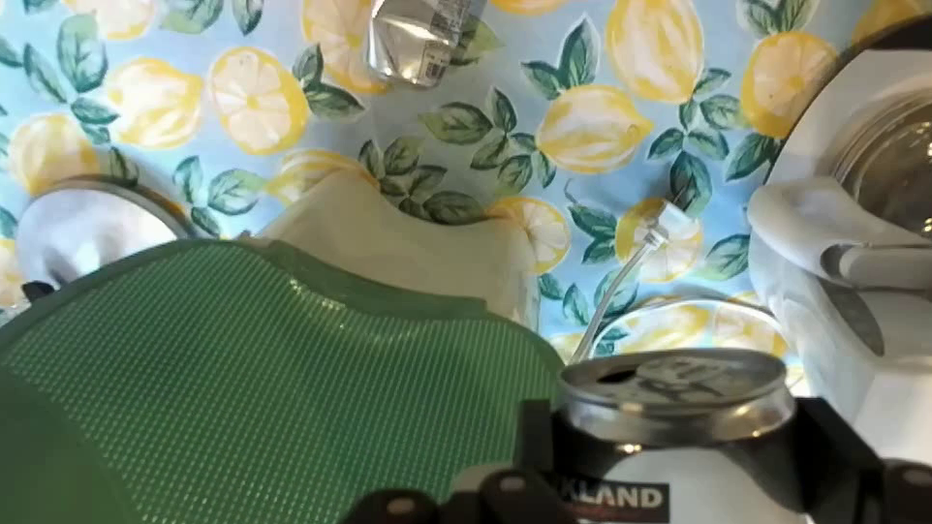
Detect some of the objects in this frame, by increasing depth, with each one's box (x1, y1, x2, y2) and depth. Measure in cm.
round metal lid: [559, 349, 795, 446]; 14.4 cm
crushed silver can: [365, 0, 471, 88]; 48.1 cm
beige plastic container: [262, 171, 539, 329]; 48.6 cm
round metal lid: [16, 178, 190, 288]; 59.0 cm

